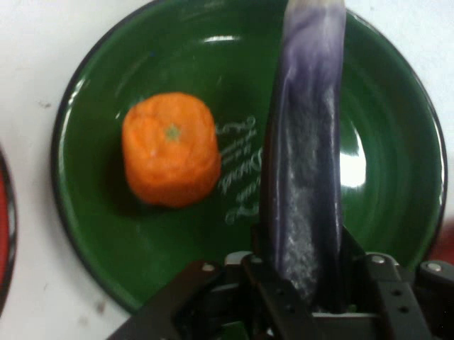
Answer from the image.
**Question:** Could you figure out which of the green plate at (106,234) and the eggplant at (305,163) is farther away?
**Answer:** The green plate is further.

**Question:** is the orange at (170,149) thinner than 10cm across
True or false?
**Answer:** True

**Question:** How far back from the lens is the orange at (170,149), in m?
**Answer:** Close to 0.218m.

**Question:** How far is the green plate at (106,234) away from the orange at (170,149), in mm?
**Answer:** I'd say 65mm.

